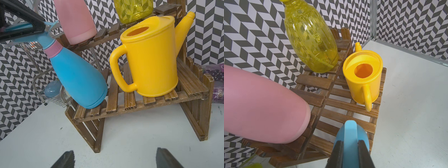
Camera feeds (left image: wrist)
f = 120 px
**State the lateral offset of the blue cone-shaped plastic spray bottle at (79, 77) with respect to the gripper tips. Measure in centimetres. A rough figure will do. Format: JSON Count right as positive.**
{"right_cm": -6}

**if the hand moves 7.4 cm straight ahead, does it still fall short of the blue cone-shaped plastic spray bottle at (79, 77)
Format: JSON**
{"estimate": true}

